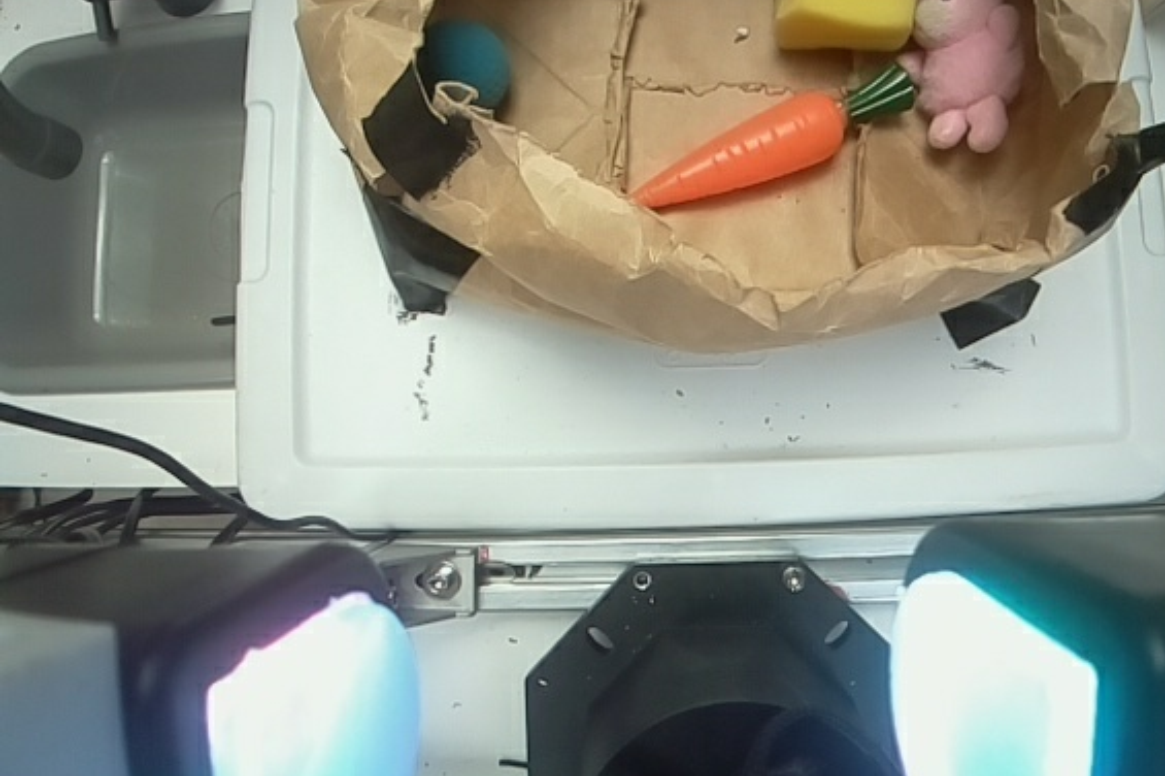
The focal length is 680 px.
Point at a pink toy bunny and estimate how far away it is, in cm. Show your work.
Location: (963, 73)
Edges: (916, 18), (1017, 23)
Size in pixels = √((1017 - 916)² + (23 - 18)²) = 101 px
Actual size ≈ 3.9 cm
Distance = focal length × actual size / size in pixels = 680 × 3.9 / 101 = 26.3 cm
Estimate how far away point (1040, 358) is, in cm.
29.1
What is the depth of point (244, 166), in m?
0.31
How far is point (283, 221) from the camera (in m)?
0.30
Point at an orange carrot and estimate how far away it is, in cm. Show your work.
Location: (799, 131)
Edges: (760, 112), (786, 175)
Size in pixels = √((786 - 760)² + (175 - 112)²) = 68 px
Actual size ≈ 2.9 cm
Distance = focal length × actual size / size in pixels = 680 × 2.9 / 68 = 29.0 cm
